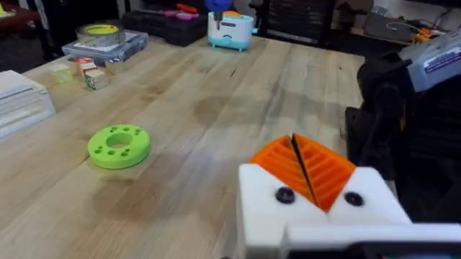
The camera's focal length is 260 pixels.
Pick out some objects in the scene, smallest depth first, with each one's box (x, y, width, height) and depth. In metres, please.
- green plastic ring: [88, 124, 62, 45]; 0.410 m
- white plastic box: [0, 71, 55, 66]; 0.437 m
- wooden letter block: [84, 69, 25, 21]; 0.537 m
- wooden letter block: [50, 64, 23, 19]; 0.549 m
- wooden letter block: [80, 62, 17, 16]; 0.560 m
- wooden letter block: [105, 58, 19, 17]; 0.598 m
- yellow tape roll: [77, 24, 48, 23]; 0.636 m
- clear plastic organizer case: [62, 30, 86, 37]; 0.705 m
- toy toaster: [207, 11, 47, 41]; 0.762 m
- black tool case: [122, 11, 85, 36]; 0.763 m
- black mesh chair: [250, 0, 85, 47]; 1.607 m

